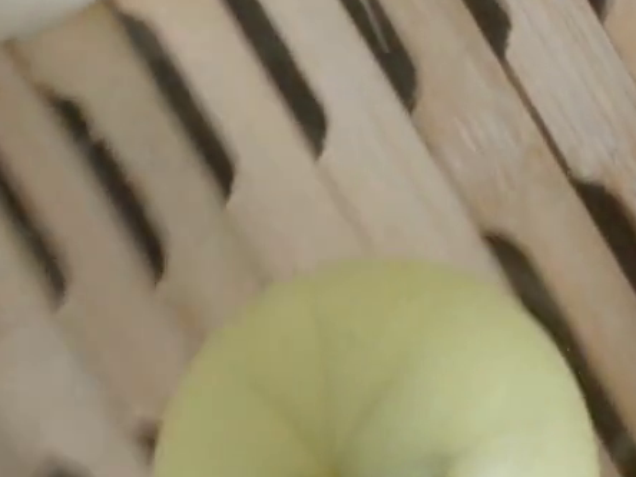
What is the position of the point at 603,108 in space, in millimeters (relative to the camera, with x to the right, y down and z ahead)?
(38, -17, 174)

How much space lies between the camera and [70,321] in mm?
179

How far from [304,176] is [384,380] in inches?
2.51

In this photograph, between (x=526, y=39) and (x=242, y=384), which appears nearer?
(x=242, y=384)

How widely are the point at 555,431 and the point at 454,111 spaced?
0.065m

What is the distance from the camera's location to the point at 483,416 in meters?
0.116

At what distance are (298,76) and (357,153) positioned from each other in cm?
1.4

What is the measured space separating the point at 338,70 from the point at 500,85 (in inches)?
0.86

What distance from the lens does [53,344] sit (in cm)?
18.0

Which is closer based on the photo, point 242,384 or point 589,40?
point 242,384

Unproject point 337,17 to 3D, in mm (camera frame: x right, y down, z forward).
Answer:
(3, -30, 175)

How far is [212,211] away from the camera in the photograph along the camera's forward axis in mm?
177

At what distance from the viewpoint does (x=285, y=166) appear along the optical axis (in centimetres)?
17.6

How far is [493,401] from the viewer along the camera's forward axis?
117 millimetres

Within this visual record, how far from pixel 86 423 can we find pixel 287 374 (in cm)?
6.9

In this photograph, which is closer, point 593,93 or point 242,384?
point 242,384

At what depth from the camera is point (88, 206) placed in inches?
7.03

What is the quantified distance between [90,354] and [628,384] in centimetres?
7.3

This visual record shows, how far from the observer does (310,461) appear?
0.115 meters

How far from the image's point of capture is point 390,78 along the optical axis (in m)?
0.176

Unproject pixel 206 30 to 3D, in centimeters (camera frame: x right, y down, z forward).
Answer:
(-1.5, -2.8, 17.6)
